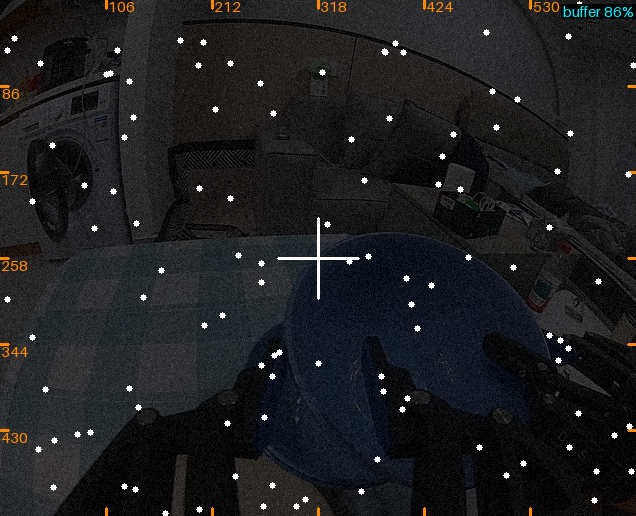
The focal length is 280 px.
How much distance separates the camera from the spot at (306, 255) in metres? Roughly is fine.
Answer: 0.52 meters.
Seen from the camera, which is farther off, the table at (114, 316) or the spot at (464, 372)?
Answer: The table at (114, 316).
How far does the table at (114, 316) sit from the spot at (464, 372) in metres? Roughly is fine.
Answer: 0.44 meters.
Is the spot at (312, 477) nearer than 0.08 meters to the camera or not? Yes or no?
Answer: No.
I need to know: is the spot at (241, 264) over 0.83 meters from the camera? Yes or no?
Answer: No.
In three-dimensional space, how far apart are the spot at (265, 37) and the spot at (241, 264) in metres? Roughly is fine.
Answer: 1.50 meters.
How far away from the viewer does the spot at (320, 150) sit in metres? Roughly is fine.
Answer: 1.54 meters.
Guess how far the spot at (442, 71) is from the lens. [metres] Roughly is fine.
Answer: 1.51 meters.
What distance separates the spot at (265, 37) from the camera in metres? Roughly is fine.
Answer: 1.22 meters.
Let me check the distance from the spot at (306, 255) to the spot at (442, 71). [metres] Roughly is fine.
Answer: 1.89 meters.
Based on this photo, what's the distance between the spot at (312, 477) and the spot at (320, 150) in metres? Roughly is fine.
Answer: 1.60 meters.
